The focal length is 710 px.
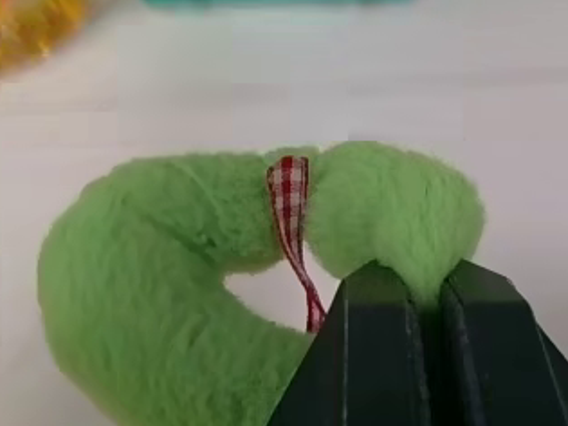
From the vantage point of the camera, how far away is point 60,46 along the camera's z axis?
1.194 ft

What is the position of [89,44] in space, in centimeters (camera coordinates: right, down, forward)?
(-9.5, -8.3, 36.3)

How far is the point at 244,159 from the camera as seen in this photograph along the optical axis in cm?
11.2

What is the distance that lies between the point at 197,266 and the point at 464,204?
0.122 ft

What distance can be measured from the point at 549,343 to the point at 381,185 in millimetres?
32

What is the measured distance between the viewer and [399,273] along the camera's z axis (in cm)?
8.5

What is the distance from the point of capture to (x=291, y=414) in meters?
0.067

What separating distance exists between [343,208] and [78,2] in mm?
313

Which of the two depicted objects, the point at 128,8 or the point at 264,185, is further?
the point at 128,8

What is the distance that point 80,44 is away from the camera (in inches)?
14.38

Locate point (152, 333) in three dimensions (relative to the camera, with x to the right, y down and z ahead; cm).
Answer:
(-1.6, 1.5, 9.1)

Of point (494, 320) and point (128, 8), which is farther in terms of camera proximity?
point (128, 8)

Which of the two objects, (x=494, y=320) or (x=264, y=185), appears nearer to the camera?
(x=494, y=320)

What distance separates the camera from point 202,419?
3.54 inches

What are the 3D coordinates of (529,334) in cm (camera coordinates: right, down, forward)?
(2.5, 1.2, 7.1)

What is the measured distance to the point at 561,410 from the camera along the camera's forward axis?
6.3cm

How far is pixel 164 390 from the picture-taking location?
0.091 metres

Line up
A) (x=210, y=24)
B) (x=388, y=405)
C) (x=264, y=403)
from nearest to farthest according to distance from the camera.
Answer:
(x=388, y=405), (x=264, y=403), (x=210, y=24)

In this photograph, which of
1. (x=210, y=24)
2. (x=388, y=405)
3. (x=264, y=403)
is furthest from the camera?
(x=210, y=24)

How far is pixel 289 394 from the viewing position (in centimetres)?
7.0

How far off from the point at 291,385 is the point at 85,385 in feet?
0.116
